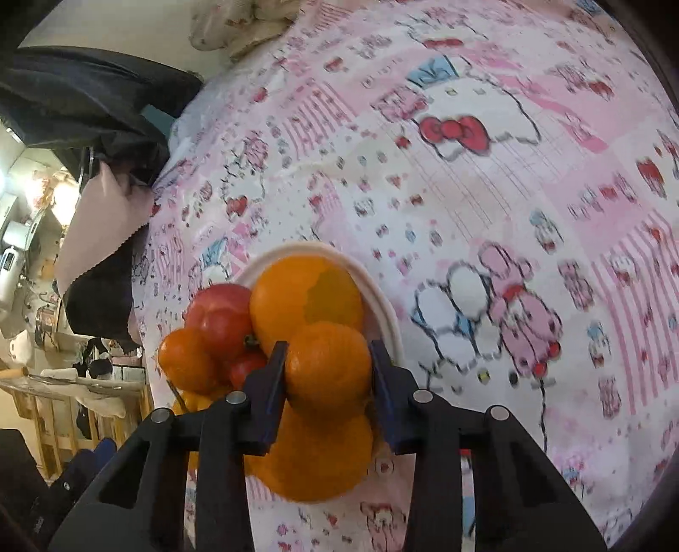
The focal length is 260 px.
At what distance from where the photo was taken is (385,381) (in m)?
0.09

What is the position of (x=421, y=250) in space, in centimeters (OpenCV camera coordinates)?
(6.2, -2.1, 16.8)

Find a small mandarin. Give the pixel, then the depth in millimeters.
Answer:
(326, 361), 93 millimeters

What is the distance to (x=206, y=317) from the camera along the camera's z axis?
152 mm

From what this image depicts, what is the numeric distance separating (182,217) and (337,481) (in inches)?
17.63

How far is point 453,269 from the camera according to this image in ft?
0.50

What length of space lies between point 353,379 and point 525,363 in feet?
0.34

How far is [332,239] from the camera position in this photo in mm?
214

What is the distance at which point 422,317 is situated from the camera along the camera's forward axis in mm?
159

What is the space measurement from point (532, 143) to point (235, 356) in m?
0.24

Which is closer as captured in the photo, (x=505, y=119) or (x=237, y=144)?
(x=505, y=119)

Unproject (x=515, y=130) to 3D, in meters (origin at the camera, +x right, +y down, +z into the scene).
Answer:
(0.131, -0.106, 0.125)

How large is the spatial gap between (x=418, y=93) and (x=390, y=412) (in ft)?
0.79

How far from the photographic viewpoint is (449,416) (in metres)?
0.07

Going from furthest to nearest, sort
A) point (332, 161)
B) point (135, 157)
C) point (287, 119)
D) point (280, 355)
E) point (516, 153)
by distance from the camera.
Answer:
point (135, 157) → point (287, 119) → point (332, 161) → point (516, 153) → point (280, 355)

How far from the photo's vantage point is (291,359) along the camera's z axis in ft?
0.32

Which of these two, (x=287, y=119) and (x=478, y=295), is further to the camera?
(x=287, y=119)

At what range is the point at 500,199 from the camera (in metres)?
0.13
